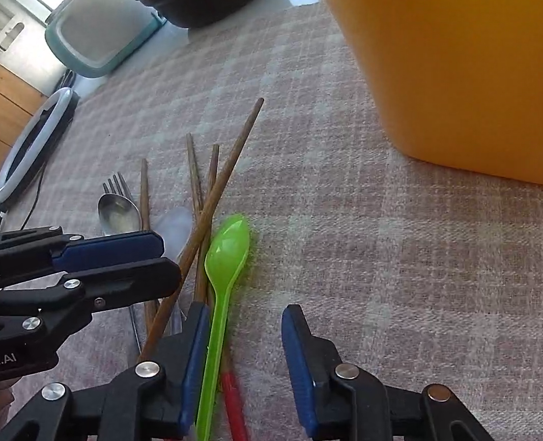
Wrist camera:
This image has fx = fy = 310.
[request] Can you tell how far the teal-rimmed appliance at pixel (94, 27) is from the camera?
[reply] Somewhere near 34.1 cm.
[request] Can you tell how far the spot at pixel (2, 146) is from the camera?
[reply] Somewhere near 47.4 cm.
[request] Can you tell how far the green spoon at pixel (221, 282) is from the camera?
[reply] Somewhere near 14.9 cm.
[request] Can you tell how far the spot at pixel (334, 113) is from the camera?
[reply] Somewhere near 17.8 cm.
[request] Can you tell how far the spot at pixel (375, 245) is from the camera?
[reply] Somewhere near 13.6 cm.
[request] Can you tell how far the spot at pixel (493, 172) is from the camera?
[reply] Somewhere near 11.7 cm.
